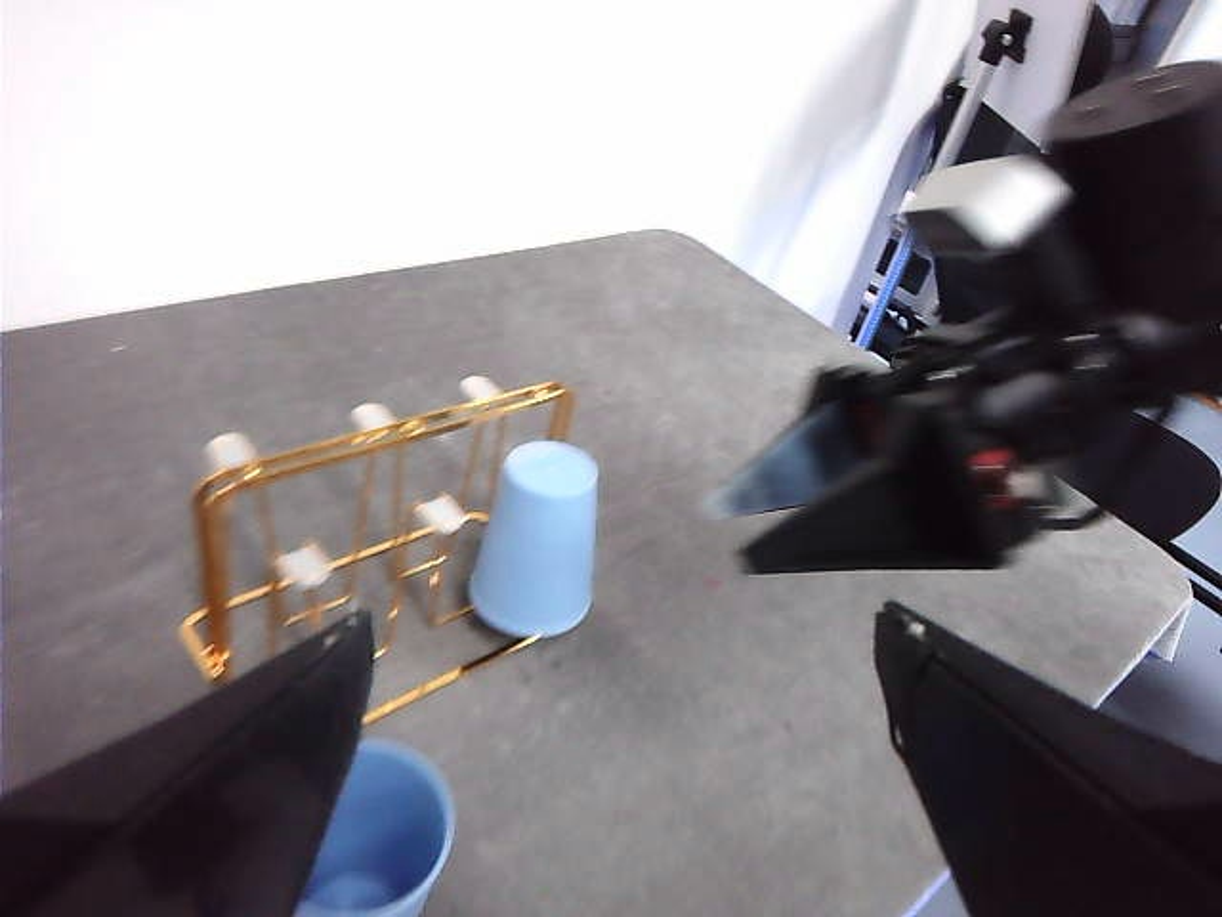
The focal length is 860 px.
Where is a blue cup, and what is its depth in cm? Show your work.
Position in the image: (531, 581)
Edges: (528, 635), (539, 441)
Apparent size = sqrt((539 - 528)^2 + (635 - 441)^2) = 194 px
Actual size ≈ 13.3 cm
Depth = focal length * actual size / apparent size = 860 * 13.3 / 194 = 59.0 cm
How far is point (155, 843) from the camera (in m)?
0.080
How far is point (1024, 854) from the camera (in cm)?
9.4
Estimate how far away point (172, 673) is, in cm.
53.7
